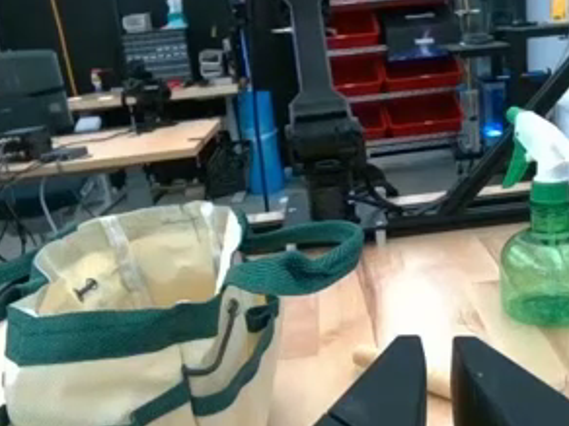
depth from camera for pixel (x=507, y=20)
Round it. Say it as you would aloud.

Four hundred twenty-three centimetres

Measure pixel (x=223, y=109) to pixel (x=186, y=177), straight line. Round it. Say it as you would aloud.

One hundred sixty-four centimetres

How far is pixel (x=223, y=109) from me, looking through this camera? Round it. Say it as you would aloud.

Four hundred thirty-seven centimetres

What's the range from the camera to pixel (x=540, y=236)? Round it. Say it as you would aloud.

Forty-eight centimetres

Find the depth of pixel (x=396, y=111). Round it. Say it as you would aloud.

Four hundred fifty-five centimetres

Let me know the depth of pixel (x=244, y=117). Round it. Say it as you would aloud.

Four hundred thirty-five centimetres

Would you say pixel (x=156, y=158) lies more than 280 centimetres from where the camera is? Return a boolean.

False

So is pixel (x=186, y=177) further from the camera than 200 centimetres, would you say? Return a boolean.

True

